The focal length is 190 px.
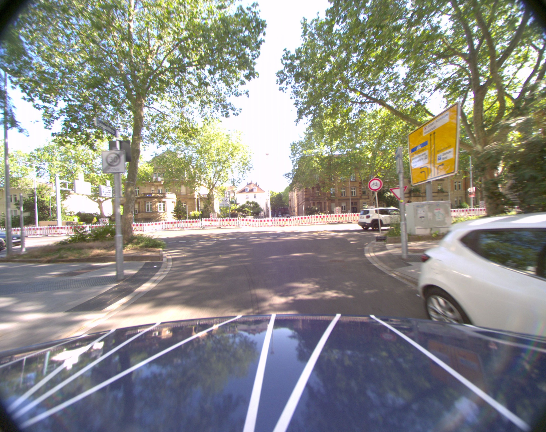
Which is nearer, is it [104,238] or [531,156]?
[531,156]

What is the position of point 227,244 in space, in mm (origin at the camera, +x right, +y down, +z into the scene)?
(-2797, 1562, 11477)

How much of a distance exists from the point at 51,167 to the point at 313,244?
41006mm

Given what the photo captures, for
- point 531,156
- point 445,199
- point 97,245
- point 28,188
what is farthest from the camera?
point 445,199

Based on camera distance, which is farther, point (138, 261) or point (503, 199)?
point (138, 261)

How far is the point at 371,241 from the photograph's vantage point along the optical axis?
1034cm

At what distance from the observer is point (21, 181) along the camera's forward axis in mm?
35630

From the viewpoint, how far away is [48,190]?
124ft

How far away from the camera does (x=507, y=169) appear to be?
172 inches

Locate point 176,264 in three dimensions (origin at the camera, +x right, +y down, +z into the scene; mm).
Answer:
(-3723, 1755, 7310)

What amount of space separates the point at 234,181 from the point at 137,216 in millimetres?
26247

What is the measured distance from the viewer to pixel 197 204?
45.9 metres

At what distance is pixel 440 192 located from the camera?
4706 centimetres

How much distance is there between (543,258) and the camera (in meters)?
1.43

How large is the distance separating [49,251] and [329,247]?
501 inches

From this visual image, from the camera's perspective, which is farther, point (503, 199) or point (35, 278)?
point (35, 278)

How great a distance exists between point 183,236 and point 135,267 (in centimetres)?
1063

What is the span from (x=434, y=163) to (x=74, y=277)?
15275 millimetres

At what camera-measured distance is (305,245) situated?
991 cm

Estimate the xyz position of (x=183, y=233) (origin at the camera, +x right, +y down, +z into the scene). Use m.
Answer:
(-9.27, 1.54, 19.63)

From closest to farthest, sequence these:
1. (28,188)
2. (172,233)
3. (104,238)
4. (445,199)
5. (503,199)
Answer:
(503,199) → (104,238) → (172,233) → (28,188) → (445,199)

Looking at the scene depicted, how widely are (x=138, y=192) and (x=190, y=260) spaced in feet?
171

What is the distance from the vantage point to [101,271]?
6.51 meters
